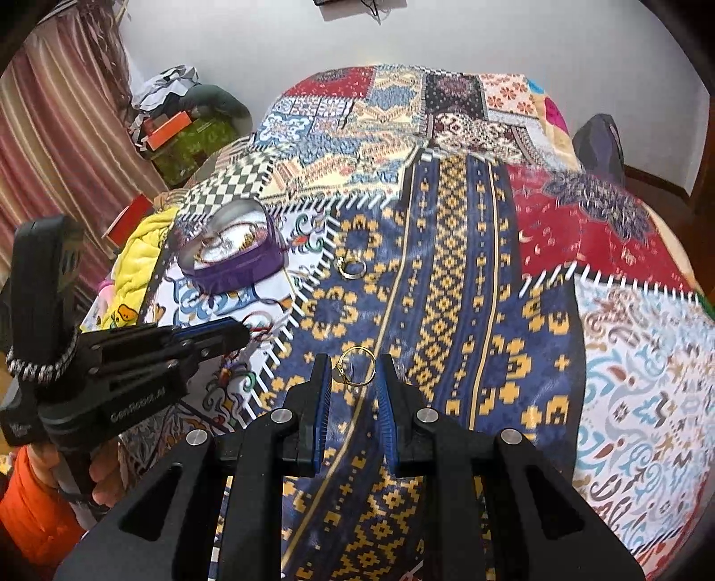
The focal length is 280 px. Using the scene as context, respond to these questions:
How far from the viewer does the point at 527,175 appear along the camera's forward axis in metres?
0.187

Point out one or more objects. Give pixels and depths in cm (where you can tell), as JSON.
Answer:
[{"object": "small charm", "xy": [355, 368], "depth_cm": 16.3}, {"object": "bed", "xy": [492, 277], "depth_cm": 15.9}, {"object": "gold ring", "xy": [351, 268]}]

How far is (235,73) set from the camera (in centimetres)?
114.8

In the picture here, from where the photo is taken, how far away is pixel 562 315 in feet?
0.331

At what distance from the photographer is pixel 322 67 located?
3.541ft

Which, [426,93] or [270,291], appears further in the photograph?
[426,93]

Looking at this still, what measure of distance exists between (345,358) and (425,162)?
200 millimetres

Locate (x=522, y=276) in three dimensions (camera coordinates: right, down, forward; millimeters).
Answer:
(104, -11, 141)

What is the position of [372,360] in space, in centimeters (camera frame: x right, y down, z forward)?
(1.4, 4.0, 16.4)

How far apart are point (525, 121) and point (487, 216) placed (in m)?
0.475

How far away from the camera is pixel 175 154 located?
48.85 inches

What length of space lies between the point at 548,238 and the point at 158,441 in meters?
0.309

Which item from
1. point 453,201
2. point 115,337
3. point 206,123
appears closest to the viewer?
point 115,337

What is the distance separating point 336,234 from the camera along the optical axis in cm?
23.1

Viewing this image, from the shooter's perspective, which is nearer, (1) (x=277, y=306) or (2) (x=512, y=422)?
(2) (x=512, y=422)

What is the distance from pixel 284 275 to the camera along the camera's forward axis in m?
0.222

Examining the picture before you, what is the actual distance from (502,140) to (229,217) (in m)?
0.492

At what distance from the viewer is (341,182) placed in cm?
24.3
